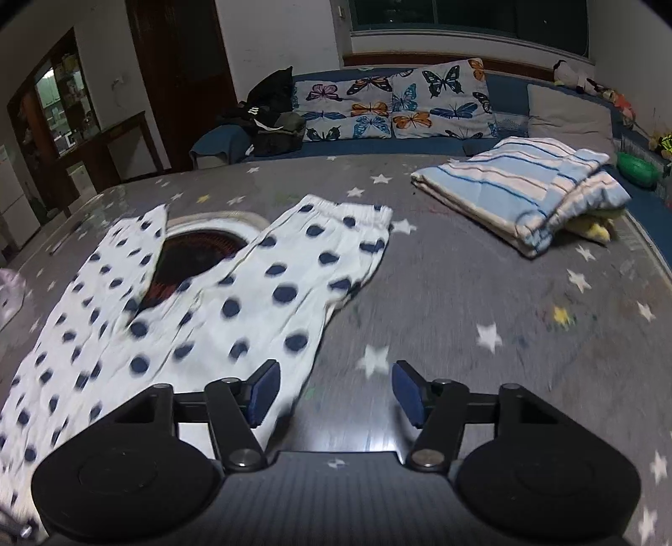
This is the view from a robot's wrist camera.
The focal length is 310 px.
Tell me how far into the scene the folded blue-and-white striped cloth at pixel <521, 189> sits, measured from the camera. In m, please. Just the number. 0.271
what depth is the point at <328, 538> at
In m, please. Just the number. 0.036
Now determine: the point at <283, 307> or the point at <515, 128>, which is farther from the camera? point at <515, 128>
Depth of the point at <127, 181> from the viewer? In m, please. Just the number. 2.622
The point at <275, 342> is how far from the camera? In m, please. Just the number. 0.226
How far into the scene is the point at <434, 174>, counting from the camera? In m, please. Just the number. 0.362
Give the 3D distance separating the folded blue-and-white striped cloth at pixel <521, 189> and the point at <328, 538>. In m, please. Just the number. 0.336
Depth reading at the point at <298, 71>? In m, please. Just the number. 1.702
